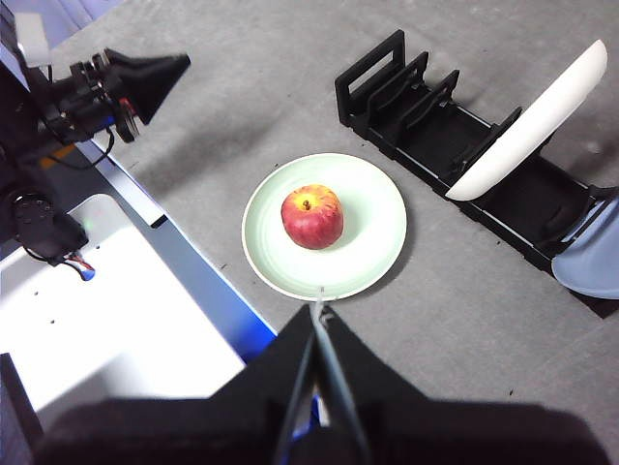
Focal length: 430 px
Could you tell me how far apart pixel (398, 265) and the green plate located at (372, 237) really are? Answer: 4.6 cm
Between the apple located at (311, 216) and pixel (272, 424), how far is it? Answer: 41.5 cm
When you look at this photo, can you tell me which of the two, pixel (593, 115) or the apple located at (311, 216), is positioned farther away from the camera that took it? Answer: pixel (593, 115)
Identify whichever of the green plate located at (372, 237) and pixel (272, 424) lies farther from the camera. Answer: the green plate located at (372, 237)
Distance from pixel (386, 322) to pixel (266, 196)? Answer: 21.6 cm
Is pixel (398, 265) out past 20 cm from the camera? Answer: yes
